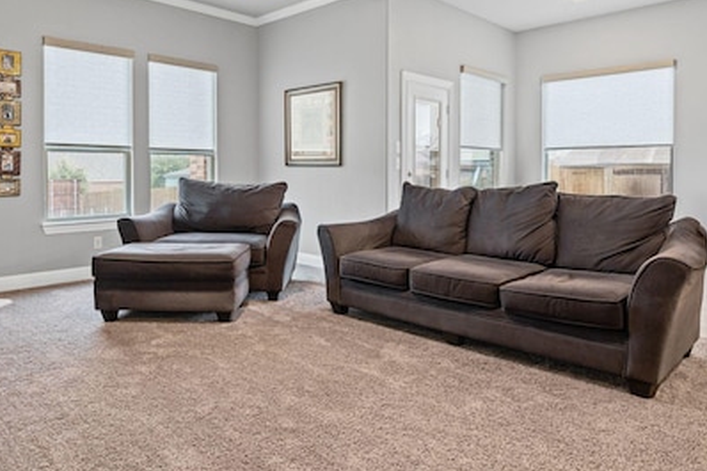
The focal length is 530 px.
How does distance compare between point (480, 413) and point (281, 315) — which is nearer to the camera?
point (480, 413)

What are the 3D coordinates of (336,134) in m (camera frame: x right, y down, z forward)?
(-0.18, -1.04, 5.31)

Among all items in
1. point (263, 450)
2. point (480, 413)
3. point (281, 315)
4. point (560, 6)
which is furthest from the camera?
point (560, 6)

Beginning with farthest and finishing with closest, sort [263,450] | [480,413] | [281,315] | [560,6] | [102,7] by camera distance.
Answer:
[560,6] → [102,7] → [281,315] → [480,413] → [263,450]

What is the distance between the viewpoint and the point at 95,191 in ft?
15.7

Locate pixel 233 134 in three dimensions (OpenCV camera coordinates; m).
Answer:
(-1.37, -1.16, 5.86)

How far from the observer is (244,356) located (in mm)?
2865

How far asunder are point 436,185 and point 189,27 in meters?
3.09

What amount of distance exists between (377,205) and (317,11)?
216 cm

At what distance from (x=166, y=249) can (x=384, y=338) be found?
61.2 inches

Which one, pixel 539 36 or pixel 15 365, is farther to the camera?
pixel 539 36

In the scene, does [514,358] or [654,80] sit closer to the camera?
[514,358]

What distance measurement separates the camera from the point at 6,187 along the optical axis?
420 centimetres

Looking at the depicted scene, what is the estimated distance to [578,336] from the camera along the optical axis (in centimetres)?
265

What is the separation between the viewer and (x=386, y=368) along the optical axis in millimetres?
2751

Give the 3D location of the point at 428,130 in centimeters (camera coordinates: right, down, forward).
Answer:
(76, -109, 542)

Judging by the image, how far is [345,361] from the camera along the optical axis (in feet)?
9.29

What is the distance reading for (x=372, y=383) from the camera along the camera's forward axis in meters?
2.57

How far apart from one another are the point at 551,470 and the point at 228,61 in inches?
203

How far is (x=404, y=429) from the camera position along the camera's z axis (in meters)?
2.13

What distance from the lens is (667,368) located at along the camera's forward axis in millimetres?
2525

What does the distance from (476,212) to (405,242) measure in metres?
0.56

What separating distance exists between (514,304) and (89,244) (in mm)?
3828
